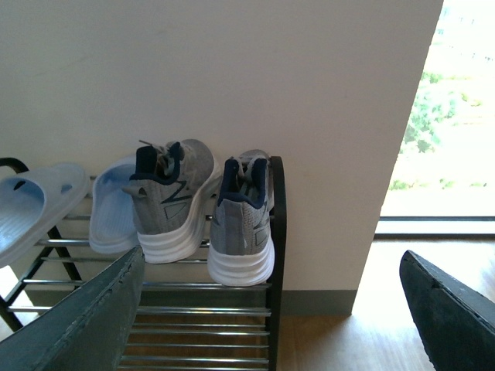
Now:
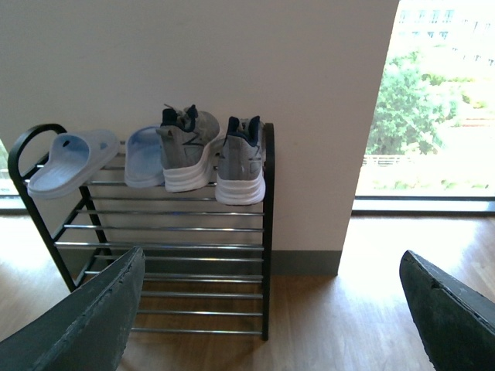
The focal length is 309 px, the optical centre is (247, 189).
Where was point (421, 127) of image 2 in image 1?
[419, 125]
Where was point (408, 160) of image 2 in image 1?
[407, 159]
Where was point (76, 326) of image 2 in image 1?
on the gripper
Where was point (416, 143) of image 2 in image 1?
[414, 142]
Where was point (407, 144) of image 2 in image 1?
[405, 142]
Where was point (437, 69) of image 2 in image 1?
[434, 67]
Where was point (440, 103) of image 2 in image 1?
[439, 102]
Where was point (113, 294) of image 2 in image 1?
on the gripper
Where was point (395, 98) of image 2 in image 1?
hidden
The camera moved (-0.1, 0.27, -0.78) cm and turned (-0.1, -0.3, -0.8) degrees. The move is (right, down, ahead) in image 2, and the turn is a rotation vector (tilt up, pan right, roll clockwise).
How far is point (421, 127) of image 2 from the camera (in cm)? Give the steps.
Match in image 1: (419, 125)
Lens distortion: small
Without the rotation = (419, 125) rotated by (0.1, 0.3, 0.8) degrees = (422, 127)
Disparity in x = 422 - 421 = 1 px, too small to triangulate
Depth by eye: about 110.3 cm
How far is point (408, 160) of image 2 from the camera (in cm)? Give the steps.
Match in image 1: (407, 159)
Lens distortion: small
Without the rotation = (407, 159) rotated by (0.1, 0.3, 0.8) degrees = (409, 161)
Disparity in x = 409 - 408 = 1 px, too small to triangulate
Depth by eye: about 118.3 cm
